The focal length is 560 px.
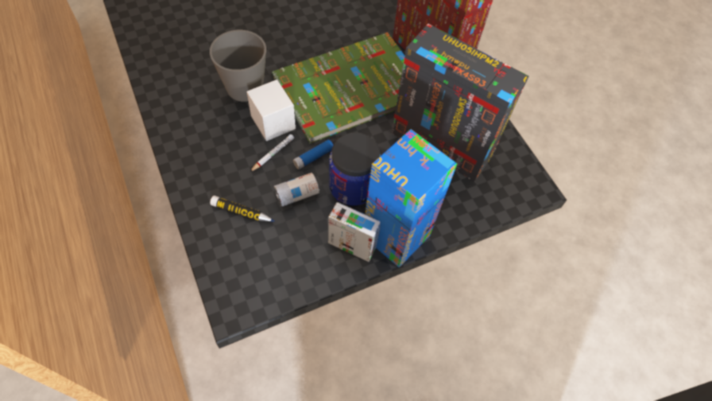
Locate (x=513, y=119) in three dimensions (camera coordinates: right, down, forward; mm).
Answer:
(518, -265, 1828)

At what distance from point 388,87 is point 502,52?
1.161m

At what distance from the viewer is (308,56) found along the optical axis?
3.311 ft

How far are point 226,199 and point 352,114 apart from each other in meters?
0.252

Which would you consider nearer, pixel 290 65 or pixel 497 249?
pixel 290 65

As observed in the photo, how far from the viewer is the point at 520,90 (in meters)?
0.744

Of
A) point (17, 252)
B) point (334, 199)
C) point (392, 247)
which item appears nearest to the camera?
point (17, 252)

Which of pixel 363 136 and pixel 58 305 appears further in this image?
pixel 363 136

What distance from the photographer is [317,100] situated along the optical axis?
0.941 m

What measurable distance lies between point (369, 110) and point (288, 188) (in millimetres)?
209

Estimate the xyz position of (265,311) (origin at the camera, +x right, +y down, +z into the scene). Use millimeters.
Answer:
(-125, 154, 772)

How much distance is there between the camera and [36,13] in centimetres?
121.6

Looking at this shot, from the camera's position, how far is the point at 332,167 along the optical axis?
2.630 feet

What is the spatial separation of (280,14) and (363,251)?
522 mm

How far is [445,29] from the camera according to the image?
90.1 centimetres

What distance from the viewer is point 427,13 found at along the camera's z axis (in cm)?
91.7

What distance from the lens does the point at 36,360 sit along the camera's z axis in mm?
544
